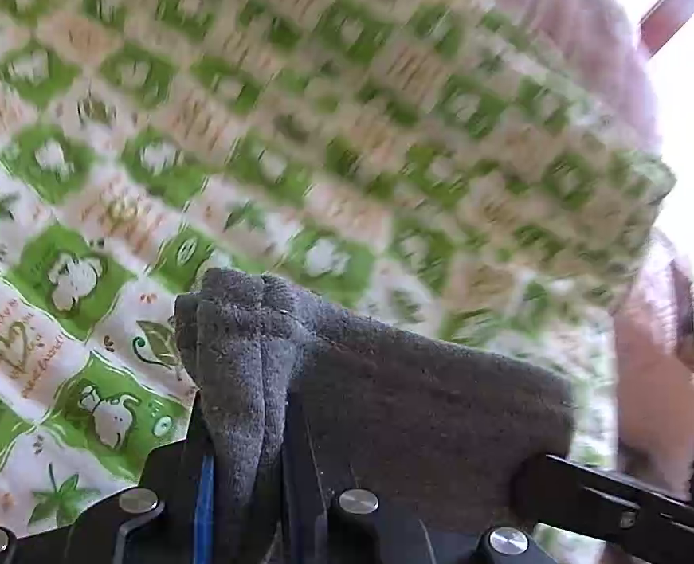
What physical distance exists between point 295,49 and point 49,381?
9.18 inches

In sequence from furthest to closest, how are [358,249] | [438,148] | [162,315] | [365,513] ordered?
[438,148] > [358,249] > [162,315] > [365,513]

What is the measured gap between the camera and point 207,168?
225 mm

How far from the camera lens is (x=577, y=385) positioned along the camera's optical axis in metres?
0.285

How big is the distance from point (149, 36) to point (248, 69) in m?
0.062

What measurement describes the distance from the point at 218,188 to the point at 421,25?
0.575ft

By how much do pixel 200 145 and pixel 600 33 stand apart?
404mm

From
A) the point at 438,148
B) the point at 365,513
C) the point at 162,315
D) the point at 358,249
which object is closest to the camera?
the point at 365,513

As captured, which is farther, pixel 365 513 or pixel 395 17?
pixel 395 17

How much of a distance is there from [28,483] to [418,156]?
0.263 meters

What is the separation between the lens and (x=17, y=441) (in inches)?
5.23

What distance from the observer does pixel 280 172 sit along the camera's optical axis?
0.246m

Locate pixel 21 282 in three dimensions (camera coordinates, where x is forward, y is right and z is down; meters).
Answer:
(0.157, -0.121, 0.000)

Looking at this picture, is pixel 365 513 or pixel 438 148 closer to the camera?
pixel 365 513

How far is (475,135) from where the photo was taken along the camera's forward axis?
1.000ft

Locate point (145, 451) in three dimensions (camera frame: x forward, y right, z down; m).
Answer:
(0.157, -0.069, 0.061)

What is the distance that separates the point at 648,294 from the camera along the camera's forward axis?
1.745 ft

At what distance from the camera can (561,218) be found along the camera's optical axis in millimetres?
324

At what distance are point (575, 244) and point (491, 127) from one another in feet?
0.337

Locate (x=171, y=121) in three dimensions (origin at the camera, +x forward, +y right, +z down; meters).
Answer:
(0.227, -0.086, -0.082)

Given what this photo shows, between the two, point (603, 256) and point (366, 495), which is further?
point (603, 256)

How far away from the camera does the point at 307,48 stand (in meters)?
0.280

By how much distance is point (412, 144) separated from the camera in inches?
11.55
